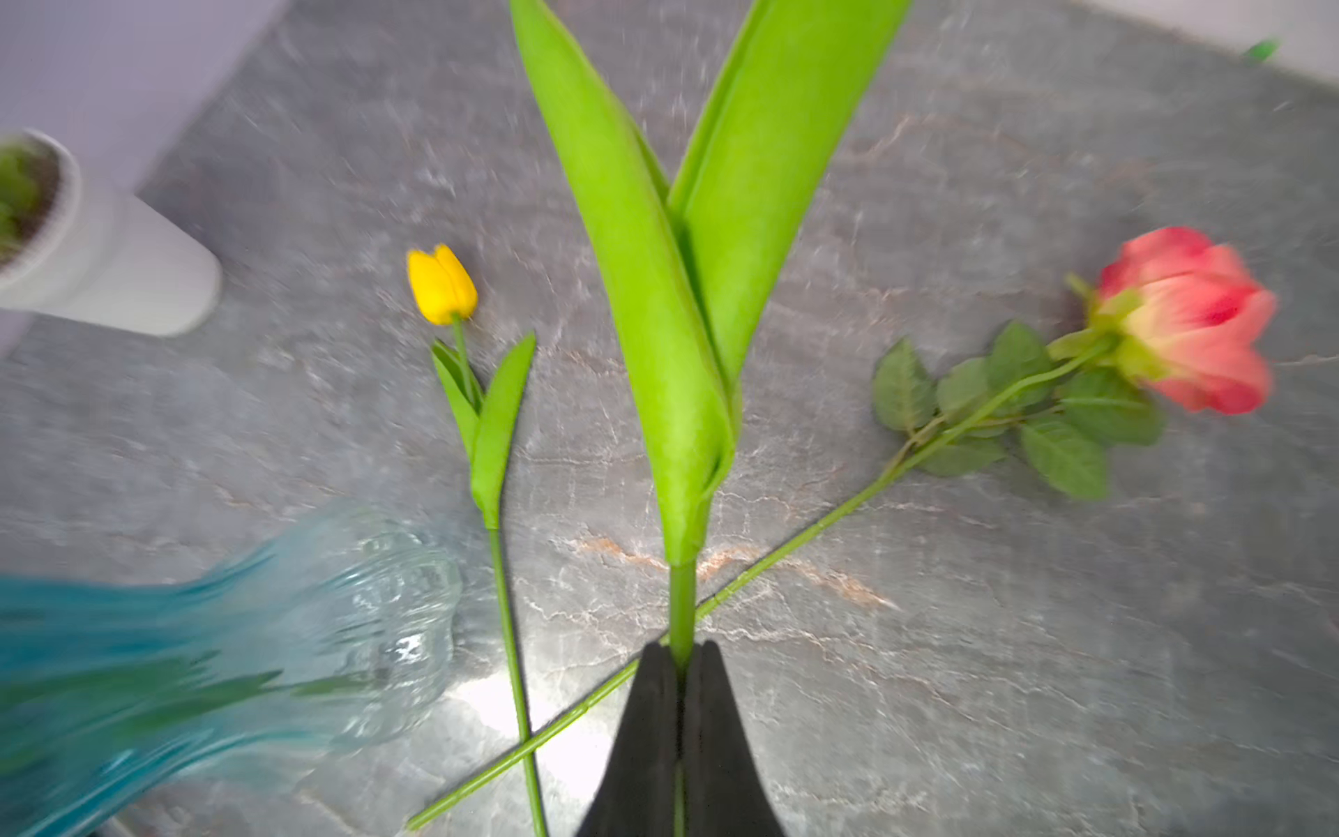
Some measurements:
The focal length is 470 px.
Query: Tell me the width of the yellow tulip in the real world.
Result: 3.3 centimetres.
